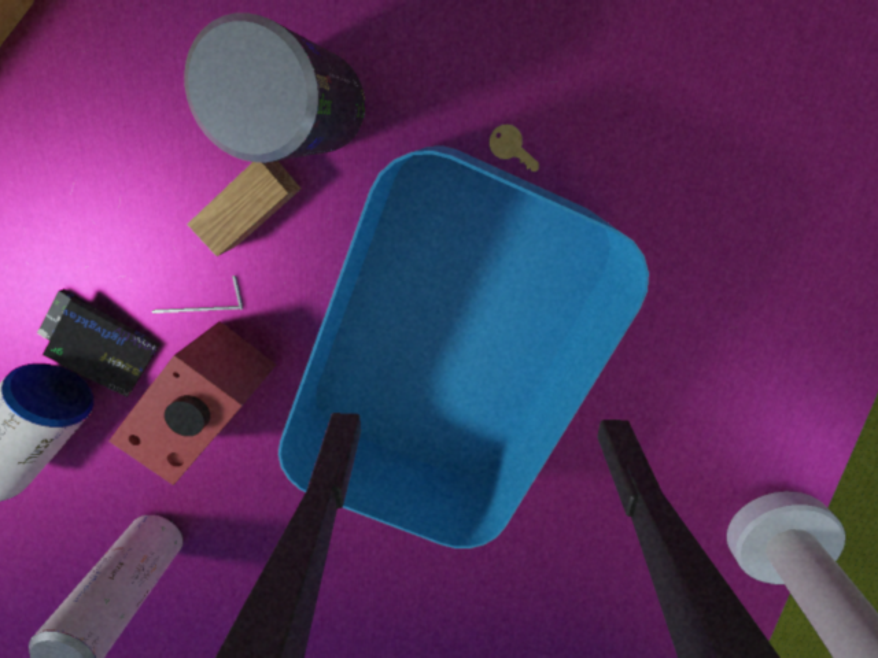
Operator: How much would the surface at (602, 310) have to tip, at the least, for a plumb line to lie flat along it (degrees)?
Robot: About 0 deg
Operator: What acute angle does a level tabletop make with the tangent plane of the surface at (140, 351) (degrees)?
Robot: About 9 deg
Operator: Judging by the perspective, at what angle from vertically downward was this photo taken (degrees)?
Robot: About 22 deg
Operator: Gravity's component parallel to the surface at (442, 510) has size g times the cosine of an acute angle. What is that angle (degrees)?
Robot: About 0 deg
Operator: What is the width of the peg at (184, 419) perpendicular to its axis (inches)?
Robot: About 1.2 inches
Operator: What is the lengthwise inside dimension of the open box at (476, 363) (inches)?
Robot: About 10.0 inches
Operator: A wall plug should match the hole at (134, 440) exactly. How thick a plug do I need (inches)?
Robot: About 0.4 inches
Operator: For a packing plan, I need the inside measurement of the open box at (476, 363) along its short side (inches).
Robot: About 6.7 inches
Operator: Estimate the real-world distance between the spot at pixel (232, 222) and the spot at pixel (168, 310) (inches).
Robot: About 4.5 inches
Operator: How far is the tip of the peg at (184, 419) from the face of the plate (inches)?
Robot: About 0.4 inches
